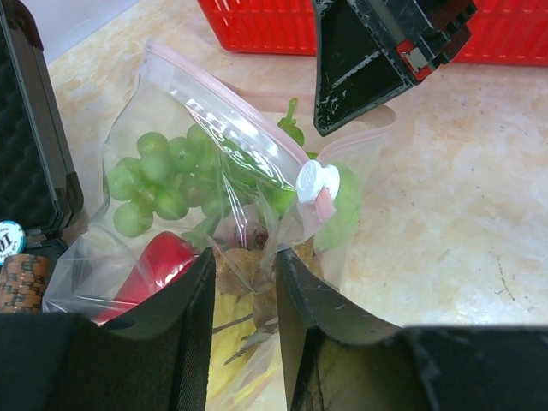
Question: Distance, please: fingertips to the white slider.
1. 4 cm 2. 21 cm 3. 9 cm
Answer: 1

